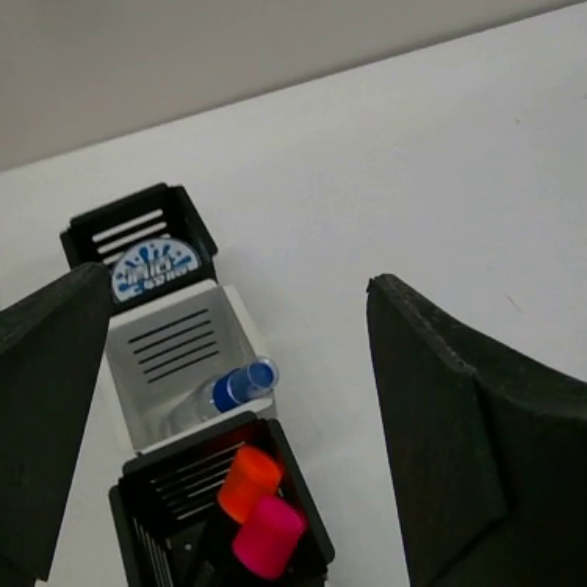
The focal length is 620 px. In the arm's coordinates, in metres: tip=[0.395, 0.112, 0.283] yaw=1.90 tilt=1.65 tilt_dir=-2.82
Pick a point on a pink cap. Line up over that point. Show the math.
Pink cap: at (265, 543)
Going straight down, the gripper lands at: (285, 520)
Error right in the image ≈ -0.010 m
Error up in the image ≈ -0.006 m
Image right, in the arm's axes = (cos(yaw), sin(yaw)) = (cos(1.90), sin(1.90)) = (-0.323, 0.946)
Image up, in the arm's axes = (-sin(yaw), cos(yaw)) = (-0.946, -0.323)
Move = error right × image right + error up × image up = -0.010 × (-0.323, 0.946) + (-0.006) × (-0.946, -0.323) = (0.009, -0.008) m
New position = tip + move = (0.395, 0.112) + (0.009, -0.008) = (0.404, 0.104) m
Distance to move = √(0.009² + (-0.008)²) = 0.012 m
Lined up before the move (within 0.02 m)? 0.012 < 0.02, so yes
